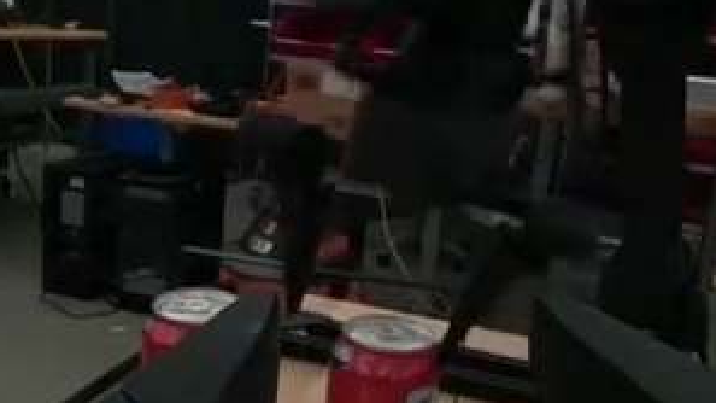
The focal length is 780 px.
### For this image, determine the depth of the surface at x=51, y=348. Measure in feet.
8.6

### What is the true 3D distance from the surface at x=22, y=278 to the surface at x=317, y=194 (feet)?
10.4

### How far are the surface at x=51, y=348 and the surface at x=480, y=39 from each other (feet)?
8.5

